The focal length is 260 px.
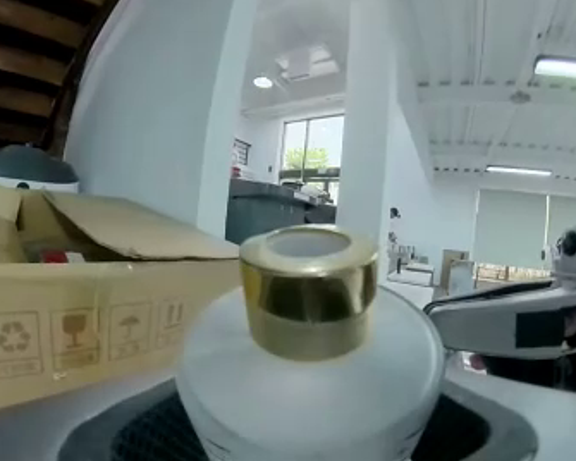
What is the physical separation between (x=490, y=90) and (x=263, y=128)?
686.5 centimetres

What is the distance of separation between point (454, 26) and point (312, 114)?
6.085 meters

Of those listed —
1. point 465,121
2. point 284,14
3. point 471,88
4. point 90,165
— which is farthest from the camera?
point 284,14

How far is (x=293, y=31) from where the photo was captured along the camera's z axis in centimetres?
415.1

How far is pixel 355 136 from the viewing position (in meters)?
1.304

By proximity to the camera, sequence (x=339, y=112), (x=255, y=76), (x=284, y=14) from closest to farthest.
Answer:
(x=284, y=14)
(x=255, y=76)
(x=339, y=112)

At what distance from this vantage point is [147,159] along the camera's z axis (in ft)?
2.529

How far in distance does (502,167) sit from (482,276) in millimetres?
2820

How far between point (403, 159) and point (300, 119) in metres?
3.301

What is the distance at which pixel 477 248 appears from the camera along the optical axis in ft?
17.296

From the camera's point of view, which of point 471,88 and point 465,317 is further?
point 471,88

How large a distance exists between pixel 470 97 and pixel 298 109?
5.958m

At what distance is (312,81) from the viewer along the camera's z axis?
20.303 ft

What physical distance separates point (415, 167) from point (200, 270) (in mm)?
6800

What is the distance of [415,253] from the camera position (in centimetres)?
598.5

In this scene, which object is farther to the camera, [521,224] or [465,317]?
[521,224]

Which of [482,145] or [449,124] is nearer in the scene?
[449,124]

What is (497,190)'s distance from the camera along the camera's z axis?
5.055 m

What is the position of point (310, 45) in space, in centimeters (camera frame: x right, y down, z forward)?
(41.2, -364.1, 450.0)

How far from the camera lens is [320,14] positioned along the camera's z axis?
11.336ft

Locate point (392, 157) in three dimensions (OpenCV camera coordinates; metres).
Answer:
(0.566, -0.401, 1.325)

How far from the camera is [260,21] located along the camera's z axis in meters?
3.960

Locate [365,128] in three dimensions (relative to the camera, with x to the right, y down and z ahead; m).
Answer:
(0.399, -0.536, 1.271)
